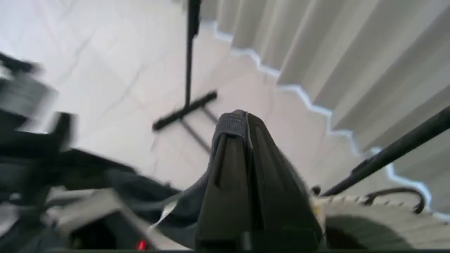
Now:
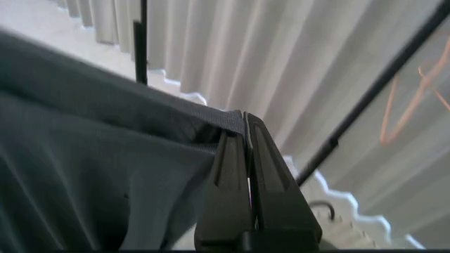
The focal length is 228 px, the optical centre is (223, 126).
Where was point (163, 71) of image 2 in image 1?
[215, 22]
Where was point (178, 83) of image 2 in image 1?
[230, 38]
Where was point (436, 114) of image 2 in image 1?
out of view
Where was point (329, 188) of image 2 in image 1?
[395, 174]
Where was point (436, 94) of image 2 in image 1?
out of view
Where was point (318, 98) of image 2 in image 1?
[408, 60]
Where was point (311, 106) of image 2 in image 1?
[395, 70]
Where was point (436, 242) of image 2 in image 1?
out of view
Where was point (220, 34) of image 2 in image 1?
out of view
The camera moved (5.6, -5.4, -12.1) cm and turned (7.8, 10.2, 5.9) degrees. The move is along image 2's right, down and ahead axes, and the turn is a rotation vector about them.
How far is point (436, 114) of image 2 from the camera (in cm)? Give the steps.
In image 1: out of view, so can't triangulate
Depth by eye ≈ 91.1 cm
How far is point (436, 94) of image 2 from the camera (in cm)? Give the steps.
In image 1: out of view, so can't triangulate
Depth by eye ≈ 87.7 cm
